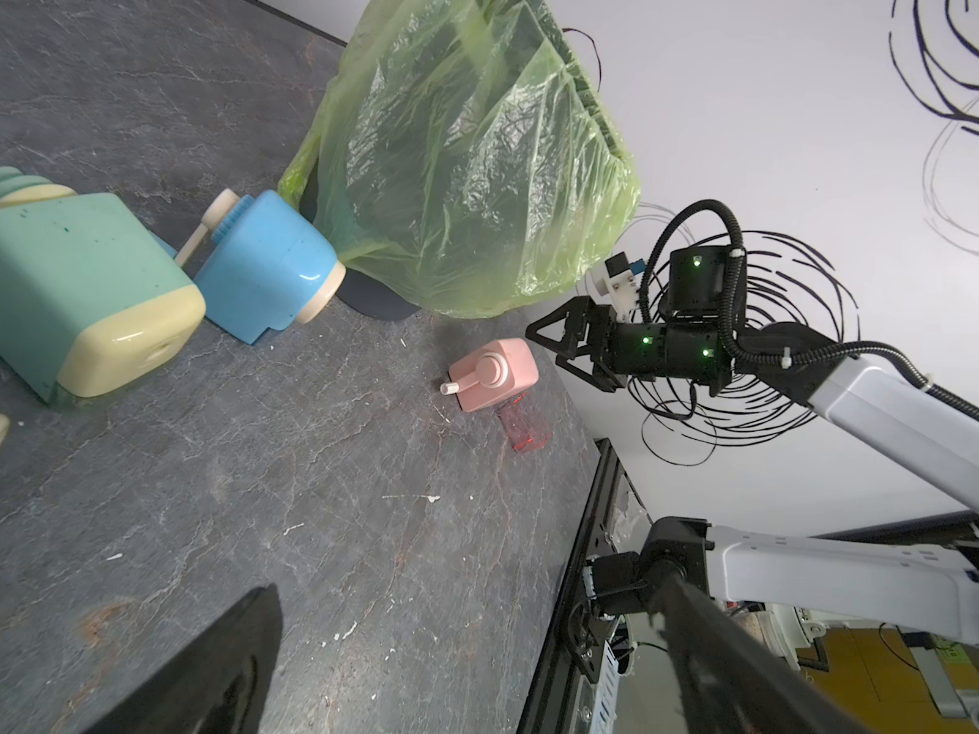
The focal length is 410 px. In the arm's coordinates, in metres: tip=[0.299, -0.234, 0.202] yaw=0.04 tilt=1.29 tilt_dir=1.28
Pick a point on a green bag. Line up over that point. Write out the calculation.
Green bag: at (478, 187)
Where the gripper would land: (164, 662)
Gap right in the image: about 0.017 m
Gap up in the image: about 0.203 m
Image right, in the arm's axes = (cos(yaw), sin(yaw)) = (cos(0.04), sin(0.04)) = (0.999, 0.040)
Image up, in the arm's axes = (-sin(yaw), cos(yaw)) = (-0.040, 0.999)
Move = gap right * image right + gap up * image up = 0.017 * (0.999, 0.040) + 0.203 * (-0.040, 0.999) = (0.009, 0.203) m
Target = tip + move = (0.299, -0.234) + (0.009, 0.203) = (0.308, -0.031) m
Length of the move = sqrt(0.009^2 + 0.203^2) = 0.203 m
Lined up already (within 0.02 m)? 0.203 >= 0.02, so no
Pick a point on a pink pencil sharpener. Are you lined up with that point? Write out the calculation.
Pink pencil sharpener: at (494, 373)
Where the gripper would land: (164, 662)
Gap right in the image: about 0.186 m
Gap up in the image: about 0.238 m
Image right, in the arm's axes = (cos(yaw), sin(yaw)) = (cos(0.04), sin(0.04)) = (0.999, 0.040)
Image up, in the arm's axes = (-sin(yaw), cos(yaw)) = (-0.040, 0.999)
Move = gap right * image right + gap up * image up = 0.186 * (0.999, 0.040) + 0.238 * (-0.040, 0.999) = (0.176, 0.245) m
Target = tip + move = (0.299, -0.234) + (0.176, 0.245) = (0.475, 0.011) m
Length of the move = sqrt(0.176^2 + 0.245^2) = 0.302 m
Lined up (within 0.02 m)? 0.302 >= 0.02, so no
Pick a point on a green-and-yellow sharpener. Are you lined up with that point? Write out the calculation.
Green-and-yellow sharpener: at (82, 301)
Where the gripper would land: (164, 662)
Gap right in the image: about -0.097 m
Gap up in the image: about 0.100 m
Image right, in the arm's axes = (cos(yaw), sin(yaw)) = (cos(0.04), sin(0.04)) = (0.999, 0.040)
Image up, in the arm's axes = (-sin(yaw), cos(yaw)) = (-0.040, 0.999)
Move = gap right * image right + gap up * image up = -0.097 * (0.999, 0.040) + 0.100 * (-0.040, 0.999) = (-0.101, 0.096) m
Target = tip + move = (0.299, -0.234) + (-0.101, 0.096) = (0.198, -0.138) m
Length of the move = sqrt((-0.101)^2 + 0.096^2) = 0.139 m
Lined up (within 0.02 m)? 0.139 >= 0.02, so no
